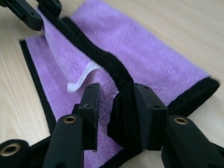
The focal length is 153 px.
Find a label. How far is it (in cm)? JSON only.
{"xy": [82, 80], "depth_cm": 13.5}
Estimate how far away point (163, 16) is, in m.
0.228
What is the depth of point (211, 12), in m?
0.218
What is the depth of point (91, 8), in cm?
22.1
